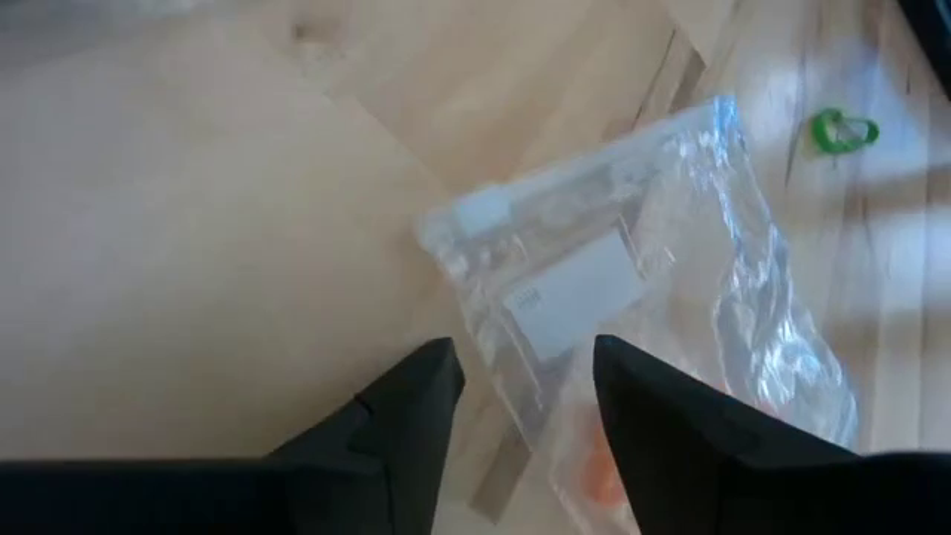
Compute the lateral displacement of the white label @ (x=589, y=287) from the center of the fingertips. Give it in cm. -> Right by 2 cm.
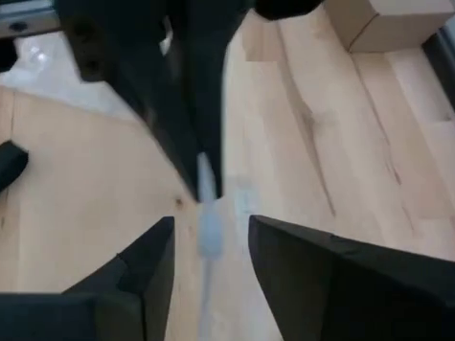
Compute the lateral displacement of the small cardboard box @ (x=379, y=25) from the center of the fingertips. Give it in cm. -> Right by 20 cm.
